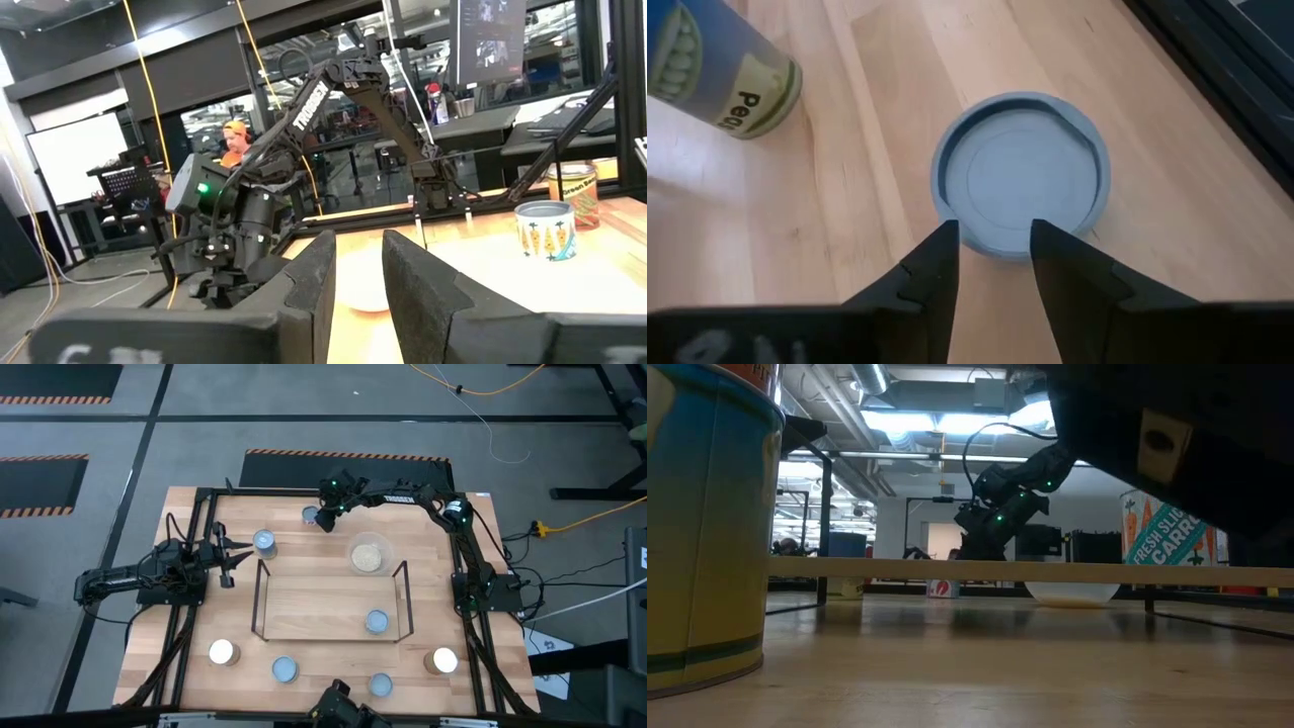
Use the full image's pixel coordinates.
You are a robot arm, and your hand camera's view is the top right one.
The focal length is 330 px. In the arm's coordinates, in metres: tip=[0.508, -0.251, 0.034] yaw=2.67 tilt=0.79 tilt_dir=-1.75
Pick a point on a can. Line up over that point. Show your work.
Can: at (733, 76)
Where the gripper would land: (1008, 245)
Error right in the picture ≈ -0.145 m
Error up in the picture ≈ 0.098 m
Picture right, in the arm's axes = (cos(yaw), sin(yaw)) = (cos(2.67), sin(2.67)) = (-0.891, 0.454)
Picture up, in the arm's axes = (-sin(yaw), cos(yaw)) = (-0.454, -0.891)
Move = error right * picture right + error up * picture up = -0.145 * (-0.891, 0.454) + 0.098 * (-0.454, -0.891) = (0.085, -0.153) m
New position = tip + move = (0.508, -0.251) + (0.085, -0.153) = (0.593, -0.404) m
Length of the move = sqrt(0.085^2 + (-0.153)^2) = 0.175 m
Lined up before the move (within 0.02 m)? 0.175 >= 0.02, so no
